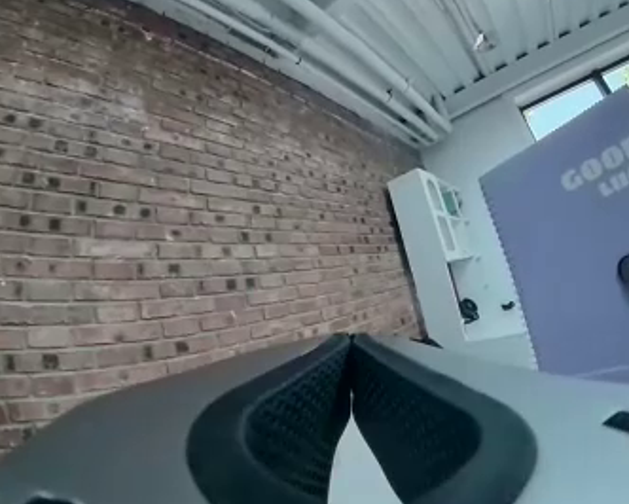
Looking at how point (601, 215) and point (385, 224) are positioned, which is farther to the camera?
point (385, 224)

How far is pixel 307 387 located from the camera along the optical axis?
0.089 m

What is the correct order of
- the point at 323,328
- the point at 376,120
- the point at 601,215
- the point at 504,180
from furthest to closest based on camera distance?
the point at 376,120
the point at 323,328
the point at 504,180
the point at 601,215

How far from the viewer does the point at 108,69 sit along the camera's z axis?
79.4 centimetres

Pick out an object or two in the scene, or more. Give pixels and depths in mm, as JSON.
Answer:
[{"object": "grey-purple notebook", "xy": [584, 258], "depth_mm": 184}, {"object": "red brick wall", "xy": [105, 216], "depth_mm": 755}]

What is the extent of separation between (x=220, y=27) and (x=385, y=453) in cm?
173.7

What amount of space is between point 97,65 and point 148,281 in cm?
78.1

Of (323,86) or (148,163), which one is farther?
(323,86)

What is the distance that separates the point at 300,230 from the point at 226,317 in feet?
1.718

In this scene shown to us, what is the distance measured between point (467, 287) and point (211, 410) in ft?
8.767

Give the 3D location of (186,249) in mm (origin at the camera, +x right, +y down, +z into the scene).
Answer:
(-421, 0, 923)

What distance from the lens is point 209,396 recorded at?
0.074 metres

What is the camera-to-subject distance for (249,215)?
3.717 ft

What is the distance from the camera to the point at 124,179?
0.810 m

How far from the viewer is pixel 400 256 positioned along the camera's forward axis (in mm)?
1912

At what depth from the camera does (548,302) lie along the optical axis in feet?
0.693

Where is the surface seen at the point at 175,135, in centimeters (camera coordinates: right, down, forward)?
(-52.8, -41.2, 96.0)

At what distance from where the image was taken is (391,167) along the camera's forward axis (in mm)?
2223
